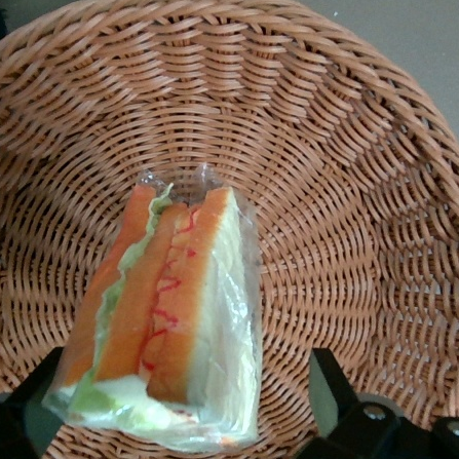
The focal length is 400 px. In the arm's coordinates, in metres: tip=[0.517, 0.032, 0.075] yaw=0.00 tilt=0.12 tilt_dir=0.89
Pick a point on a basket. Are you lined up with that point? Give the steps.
Basket: at (18, 166)
Spot straight below the gripper: (196, 356)
Error right in the picture ≈ -0.090 m
Error up in the picture ≈ 0.082 m
Picture right, in the arm's axes = (cos(yaw), sin(yaw)) = (cos(0.00), sin(0.00)) = (1.000, 0.000)
Picture up, in the arm's axes = (-sin(yaw), cos(yaw)) = (0.000, 1.000)
Move = error right × picture right + error up × picture up = -0.090 × (1.000, 0.000) + 0.082 × (0.000, 1.000) = (-0.090, 0.082) m
Goal = tip + move = (0.517, 0.032) + (-0.090, 0.082) = (0.427, 0.114) m
Distance to move = √((-0.090)² + 0.082²) = 0.122 m
Lined up (within 0.02 m)? 0.122 ≥ 0.02, so no
